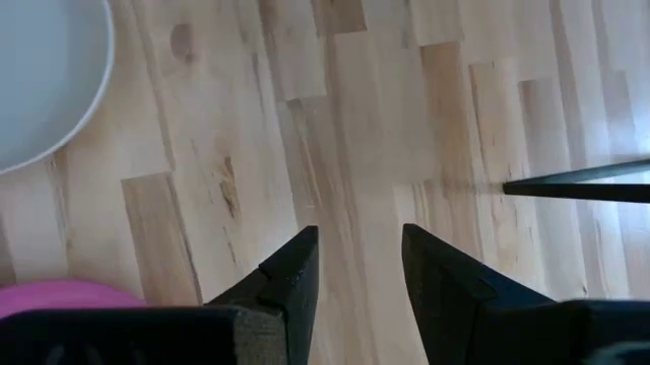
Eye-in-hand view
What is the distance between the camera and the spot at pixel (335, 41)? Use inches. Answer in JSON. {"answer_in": 11.1}
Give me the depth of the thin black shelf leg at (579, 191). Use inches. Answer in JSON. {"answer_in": 8.7}
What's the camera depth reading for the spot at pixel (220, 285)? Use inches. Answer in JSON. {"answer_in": 10.8}
